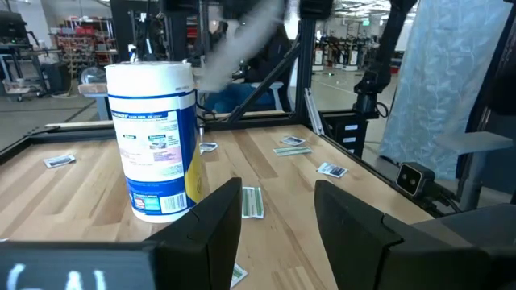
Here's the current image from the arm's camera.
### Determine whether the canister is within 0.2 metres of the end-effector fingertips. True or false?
false

